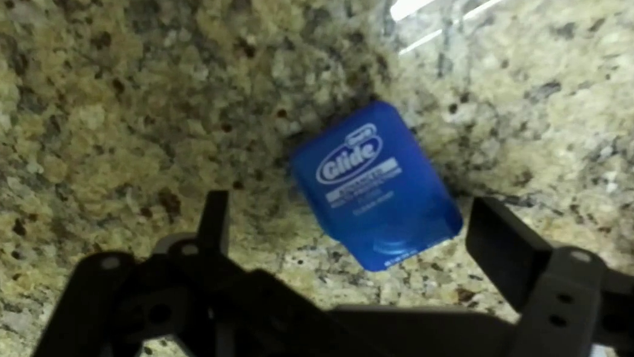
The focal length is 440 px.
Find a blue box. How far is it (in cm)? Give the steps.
Position in the image: (382, 204)
Endpoints: (333, 126), (413, 254)
Size in pixels = √((413 - 333)² + (254 - 126)²) = 151 px
Real size ≈ 5.1 cm
Distance from the camera = focal length · real size / size in pixels = 440 · 5.1 / 151 = 14.9 cm
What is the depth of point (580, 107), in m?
0.147
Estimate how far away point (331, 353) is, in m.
0.073
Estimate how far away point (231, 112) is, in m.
0.154
